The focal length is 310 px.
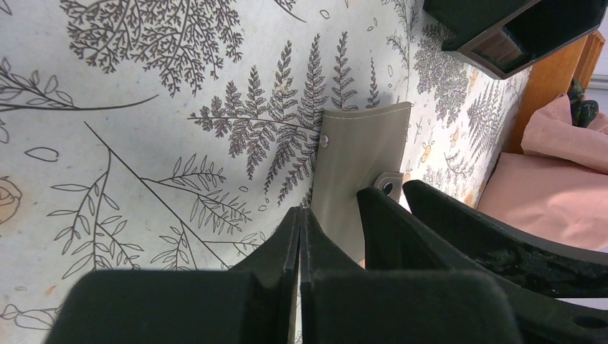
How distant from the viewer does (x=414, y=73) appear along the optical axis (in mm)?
212

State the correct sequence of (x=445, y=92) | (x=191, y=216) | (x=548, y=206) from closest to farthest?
(x=191, y=216)
(x=445, y=92)
(x=548, y=206)

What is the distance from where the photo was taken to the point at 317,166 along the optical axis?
16.6cm

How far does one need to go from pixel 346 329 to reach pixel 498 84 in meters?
0.41

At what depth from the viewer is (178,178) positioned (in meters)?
0.12

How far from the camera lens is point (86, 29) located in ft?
0.27

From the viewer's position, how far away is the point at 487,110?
0.35m

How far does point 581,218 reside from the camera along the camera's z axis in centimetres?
38.4

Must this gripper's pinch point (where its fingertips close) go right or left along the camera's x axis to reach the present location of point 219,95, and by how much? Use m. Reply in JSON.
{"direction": "left", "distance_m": 0.031}

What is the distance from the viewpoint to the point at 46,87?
3.20 inches

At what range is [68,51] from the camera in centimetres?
8.2

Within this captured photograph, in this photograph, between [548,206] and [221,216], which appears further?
[548,206]

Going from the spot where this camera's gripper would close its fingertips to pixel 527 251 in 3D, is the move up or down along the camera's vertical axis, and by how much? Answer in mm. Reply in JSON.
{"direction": "down", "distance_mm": 18}

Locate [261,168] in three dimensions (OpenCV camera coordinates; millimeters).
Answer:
(-20, -3, 142)

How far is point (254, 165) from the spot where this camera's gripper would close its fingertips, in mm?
33

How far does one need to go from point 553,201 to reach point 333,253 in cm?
42.1

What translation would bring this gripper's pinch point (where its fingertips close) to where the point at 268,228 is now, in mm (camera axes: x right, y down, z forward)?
(-17, 9, 9)

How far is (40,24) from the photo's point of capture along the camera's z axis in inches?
3.03

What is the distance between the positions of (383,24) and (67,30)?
148mm

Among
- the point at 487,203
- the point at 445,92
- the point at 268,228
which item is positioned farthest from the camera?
the point at 487,203

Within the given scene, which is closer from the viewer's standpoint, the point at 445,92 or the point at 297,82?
the point at 297,82

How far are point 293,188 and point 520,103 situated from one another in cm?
45.3

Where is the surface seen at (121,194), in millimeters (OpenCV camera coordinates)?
(-62, 6, 103)

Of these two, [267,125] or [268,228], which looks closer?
[267,125]

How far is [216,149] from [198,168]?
0.41 inches

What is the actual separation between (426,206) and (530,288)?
0.07 m

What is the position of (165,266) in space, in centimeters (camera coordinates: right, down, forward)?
(-5.6, 3.7, 12.3)
